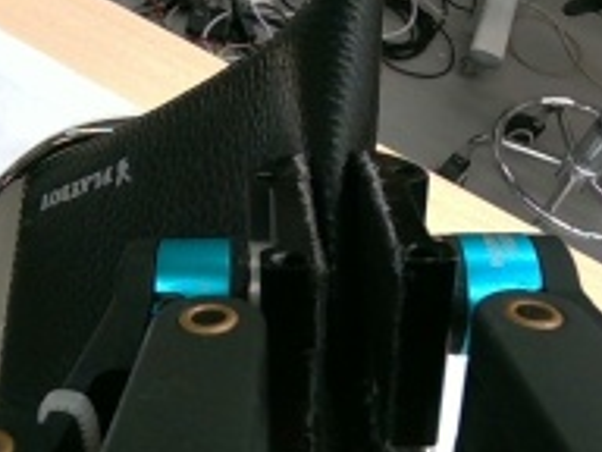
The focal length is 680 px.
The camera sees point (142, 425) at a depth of 5.9 centimetres.
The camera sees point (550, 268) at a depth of 8.9 centimetres.
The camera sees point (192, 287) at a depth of 8.8 centimetres.
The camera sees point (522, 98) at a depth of 144.7 centimetres.
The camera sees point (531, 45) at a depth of 156.6 centimetres.
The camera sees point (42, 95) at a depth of 32.0 centimetres.
